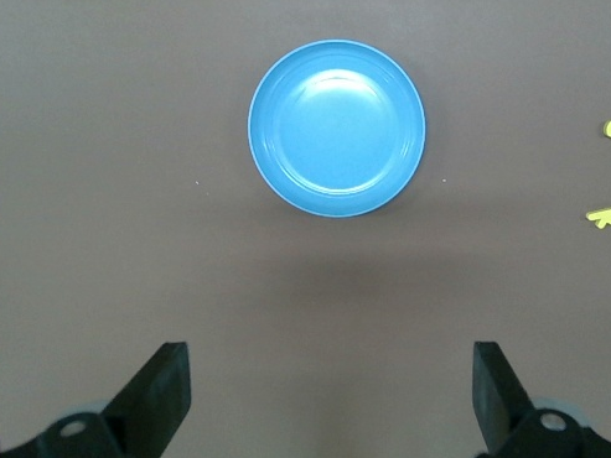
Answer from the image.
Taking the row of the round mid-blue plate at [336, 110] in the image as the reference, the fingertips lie below it.
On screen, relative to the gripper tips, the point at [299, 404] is lower.
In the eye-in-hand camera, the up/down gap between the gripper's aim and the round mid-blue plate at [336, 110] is 10 centimeters up.
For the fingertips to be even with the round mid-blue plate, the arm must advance 40 centimeters.
